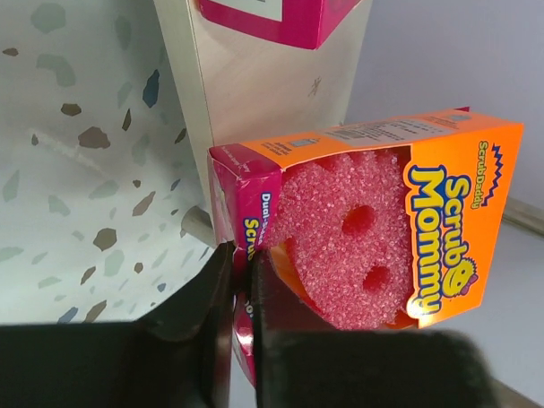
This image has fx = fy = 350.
- Someone says the magenta pack at (288, 11) is nearer to the camera than the sponge pack at (379, 212). Are they right?
- Yes
- Seen from the camera, would moving rightward make the gripper's sideways miss of the sponge pack at (379, 212) worse?
- No
- Relative to the magenta pack at (288, 11), does the sponge pack at (379, 212) belong to the foreground or the background of the shot?
- The background
